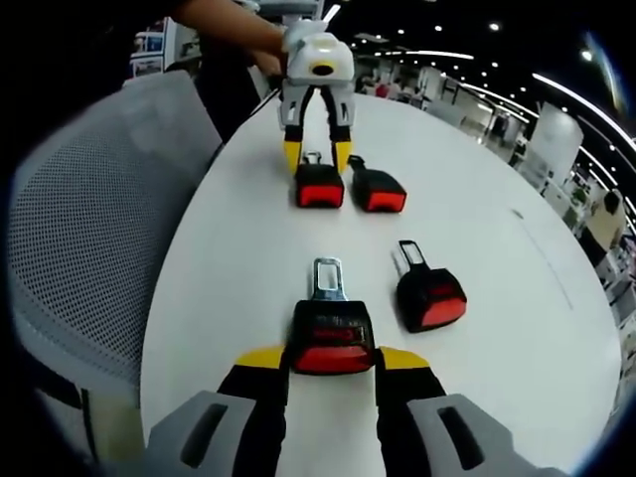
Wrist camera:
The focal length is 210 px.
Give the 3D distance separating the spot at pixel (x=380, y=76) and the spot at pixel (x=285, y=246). 598.2 centimetres
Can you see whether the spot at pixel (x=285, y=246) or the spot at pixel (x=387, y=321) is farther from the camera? the spot at pixel (x=285, y=246)
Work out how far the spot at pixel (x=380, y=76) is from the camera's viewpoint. 399.3 centimetres
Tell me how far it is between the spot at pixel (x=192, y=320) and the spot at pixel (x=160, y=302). 3.9 centimetres
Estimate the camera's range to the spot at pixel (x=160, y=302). 13.6 centimetres
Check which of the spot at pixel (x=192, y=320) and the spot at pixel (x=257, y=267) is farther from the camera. the spot at pixel (x=257, y=267)
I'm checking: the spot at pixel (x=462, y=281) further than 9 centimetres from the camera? yes
